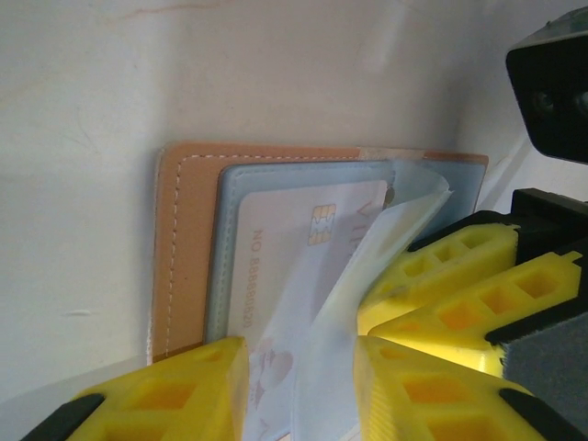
How far does the camera sit from the tan leather bifold card holder located at 179,266?
[a] 4.6 centimetres
[b] 8.1 centimetres

[b]

Looking at this photo, is the pale chip credit card located at 303,230 or pixel 110,350 farther from where the picture was taken?
[a] pixel 110,350
[b] the pale chip credit card located at 303,230

[b]

In three-dimensional space, how far apart are the pale chip credit card located at 303,230 and the tan leather bifold card holder located at 179,266?
[a] 3.6 centimetres
[b] 7.7 centimetres

[a]

Checking: how far is pixel 299,68 from my camera right now?
[a] 18.6 centimetres
[b] 8.7 centimetres

[b]

